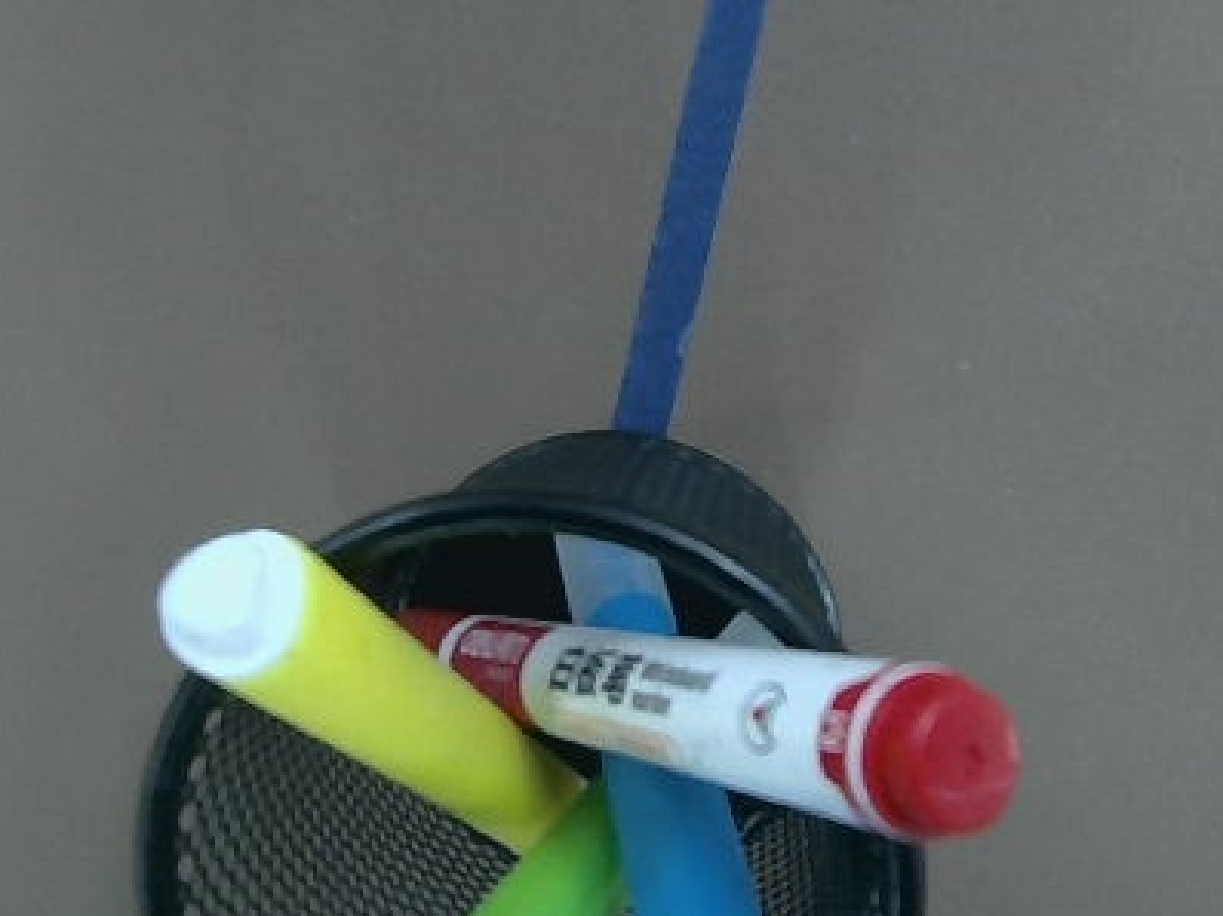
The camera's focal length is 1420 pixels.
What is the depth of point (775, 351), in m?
0.246
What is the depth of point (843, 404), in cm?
24.6
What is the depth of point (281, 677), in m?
0.136
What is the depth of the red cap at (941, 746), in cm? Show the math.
Physical size ≈ 1.4 cm
Opposite edges: (941, 668), (941, 834)
Size in the image = 834 - 668 = 166 px
Distance = focal length × physical size / size in the image = 1420 × 1.4 / 166 = 12.0 cm
